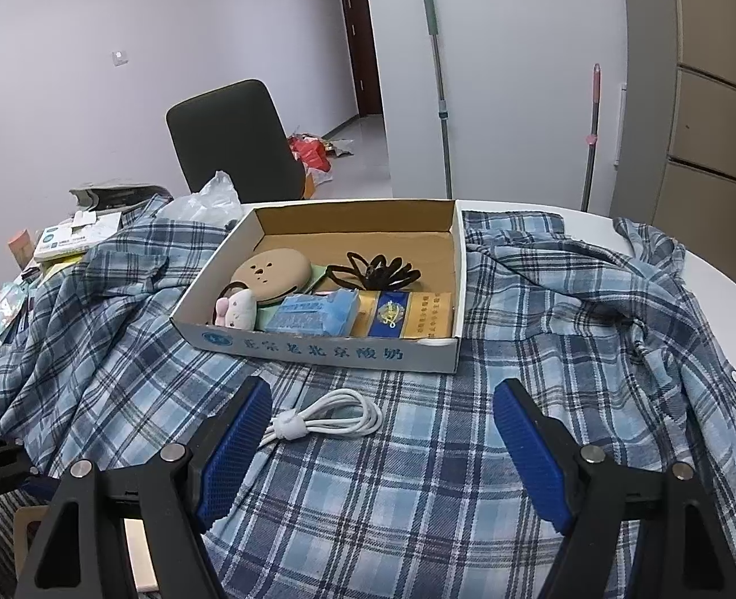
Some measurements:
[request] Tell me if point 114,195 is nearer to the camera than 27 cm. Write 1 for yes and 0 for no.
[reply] 0
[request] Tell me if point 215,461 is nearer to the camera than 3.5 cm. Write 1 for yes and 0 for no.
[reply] 0
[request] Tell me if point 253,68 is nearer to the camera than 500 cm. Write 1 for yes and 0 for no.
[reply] 1
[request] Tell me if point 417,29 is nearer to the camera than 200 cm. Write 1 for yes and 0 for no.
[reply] 1
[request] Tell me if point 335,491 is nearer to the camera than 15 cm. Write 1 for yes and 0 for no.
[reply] 0
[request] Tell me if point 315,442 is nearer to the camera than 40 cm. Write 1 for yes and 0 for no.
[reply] 1
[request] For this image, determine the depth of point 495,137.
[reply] 117.8 cm.
